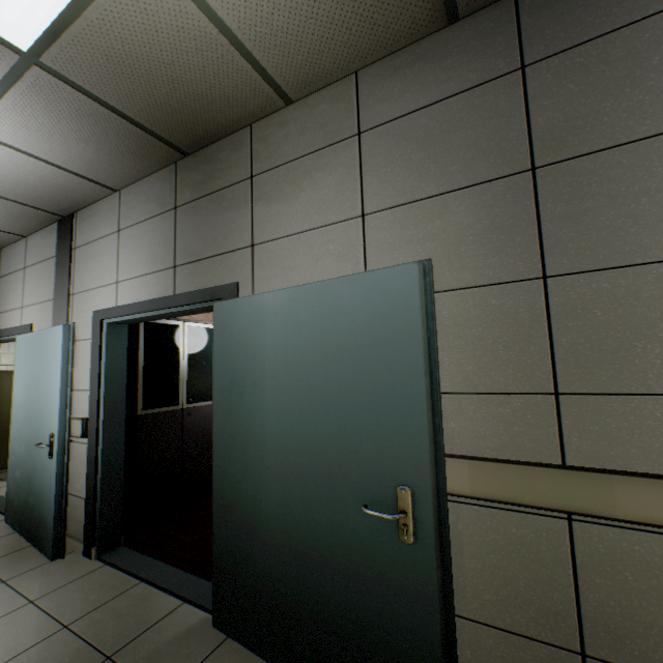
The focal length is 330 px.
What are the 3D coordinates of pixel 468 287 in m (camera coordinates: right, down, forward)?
(0.64, -0.21, 1.55)

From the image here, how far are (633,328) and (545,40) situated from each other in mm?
1311

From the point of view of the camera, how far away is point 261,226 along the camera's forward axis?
221cm

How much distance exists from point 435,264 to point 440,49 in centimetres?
112

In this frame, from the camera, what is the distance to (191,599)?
229 cm

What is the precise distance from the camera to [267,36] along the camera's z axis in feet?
5.57

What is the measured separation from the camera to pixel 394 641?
1404 mm

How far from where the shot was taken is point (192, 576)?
254 cm

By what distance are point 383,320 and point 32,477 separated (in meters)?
3.84

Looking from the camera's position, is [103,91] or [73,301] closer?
[103,91]

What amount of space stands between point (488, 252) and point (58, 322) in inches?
162

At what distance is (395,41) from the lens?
175 centimetres

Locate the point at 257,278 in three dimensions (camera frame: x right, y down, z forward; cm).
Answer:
(-49, -35, 220)

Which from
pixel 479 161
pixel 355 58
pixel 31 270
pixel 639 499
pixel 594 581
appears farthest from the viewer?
pixel 31 270

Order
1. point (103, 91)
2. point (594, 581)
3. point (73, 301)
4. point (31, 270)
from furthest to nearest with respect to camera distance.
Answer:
point (31, 270), point (73, 301), point (103, 91), point (594, 581)

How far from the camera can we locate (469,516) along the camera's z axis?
4.86 ft

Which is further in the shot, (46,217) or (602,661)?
(46,217)

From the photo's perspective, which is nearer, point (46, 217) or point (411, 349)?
point (411, 349)

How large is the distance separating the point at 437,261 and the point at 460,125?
26.5 inches

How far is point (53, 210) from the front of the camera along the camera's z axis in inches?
135

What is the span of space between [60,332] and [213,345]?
1.88 meters

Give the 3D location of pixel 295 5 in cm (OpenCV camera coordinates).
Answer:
(-17, -153, 155)

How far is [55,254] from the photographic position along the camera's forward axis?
3.69m
